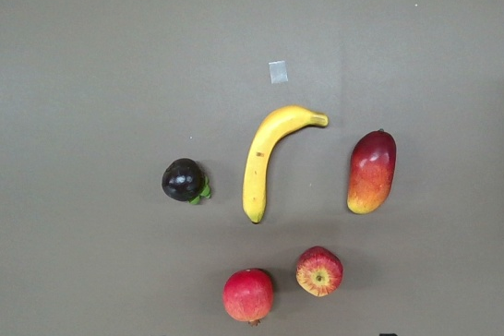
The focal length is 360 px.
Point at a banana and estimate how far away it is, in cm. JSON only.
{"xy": [257, 167], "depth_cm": 51.3}
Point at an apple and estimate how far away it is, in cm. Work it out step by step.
Position in the image: (319, 270)
Opposite edges: (301, 254), (335, 288)
Size in the image = sqrt((335 - 301)^2 + (288 - 254)^2) = 48 px
Real size: about 7.0 cm
Distance from the camera = focal length * real size / size in the image = 360 * 7.0 / 48 = 52.5 cm
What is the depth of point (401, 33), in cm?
50.6
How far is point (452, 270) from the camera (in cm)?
57.0
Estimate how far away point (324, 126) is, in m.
0.528
